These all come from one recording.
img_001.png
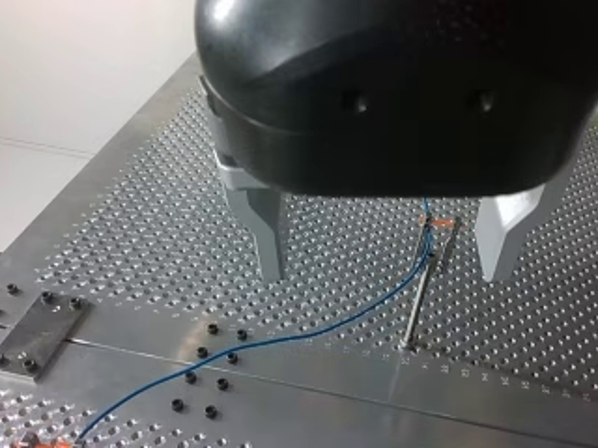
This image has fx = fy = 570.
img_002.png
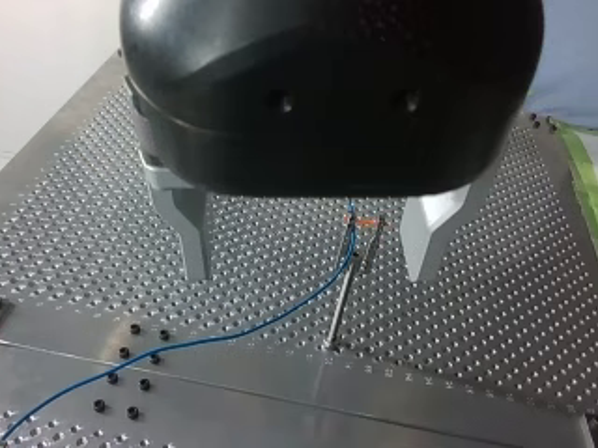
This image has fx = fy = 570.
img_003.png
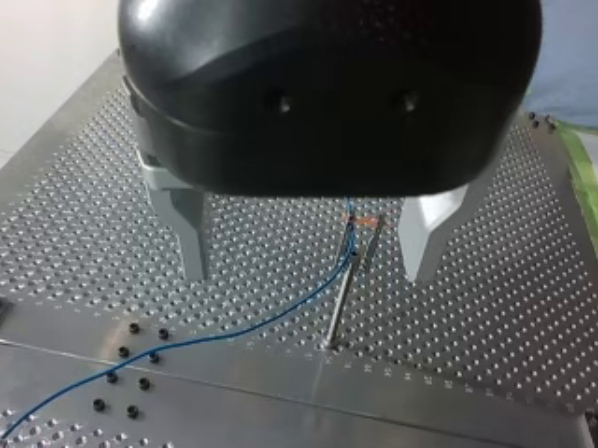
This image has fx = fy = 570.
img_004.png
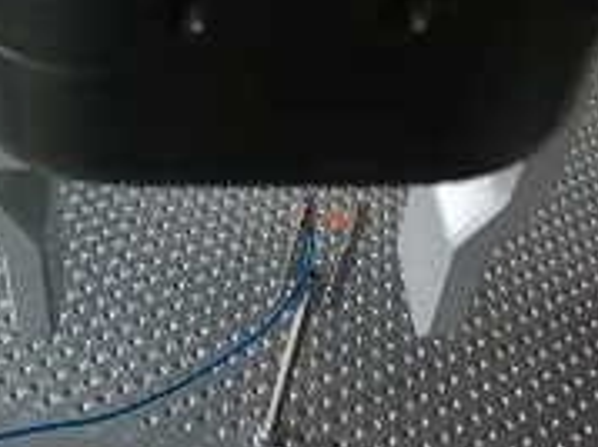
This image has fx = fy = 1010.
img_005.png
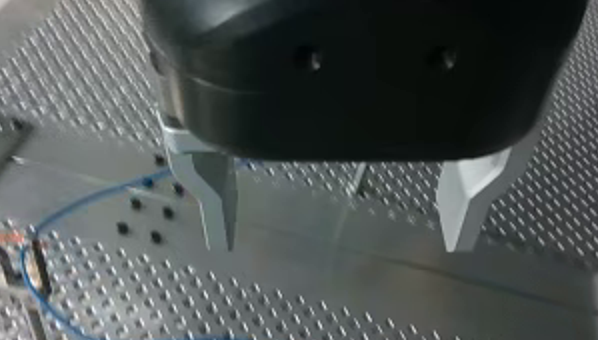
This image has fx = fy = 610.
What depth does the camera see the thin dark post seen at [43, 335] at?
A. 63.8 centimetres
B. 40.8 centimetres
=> B
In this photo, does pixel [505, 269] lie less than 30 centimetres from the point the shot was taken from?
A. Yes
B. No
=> B
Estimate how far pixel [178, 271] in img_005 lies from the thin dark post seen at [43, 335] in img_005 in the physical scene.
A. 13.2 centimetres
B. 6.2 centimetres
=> A
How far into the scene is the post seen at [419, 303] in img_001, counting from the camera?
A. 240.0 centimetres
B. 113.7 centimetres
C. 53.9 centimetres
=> C
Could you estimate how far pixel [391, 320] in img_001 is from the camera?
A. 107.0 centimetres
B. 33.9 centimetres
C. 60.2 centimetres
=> C
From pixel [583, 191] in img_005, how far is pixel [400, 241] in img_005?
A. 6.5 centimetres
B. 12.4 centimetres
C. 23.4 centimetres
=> C
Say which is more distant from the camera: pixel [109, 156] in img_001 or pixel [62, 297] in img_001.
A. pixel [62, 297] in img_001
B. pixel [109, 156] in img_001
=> B
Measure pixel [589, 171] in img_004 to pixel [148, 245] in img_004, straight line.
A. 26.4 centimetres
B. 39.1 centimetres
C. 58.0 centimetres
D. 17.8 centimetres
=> B
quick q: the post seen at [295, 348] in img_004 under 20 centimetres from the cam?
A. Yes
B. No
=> B
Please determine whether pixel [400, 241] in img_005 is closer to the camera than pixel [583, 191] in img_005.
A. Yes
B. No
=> A
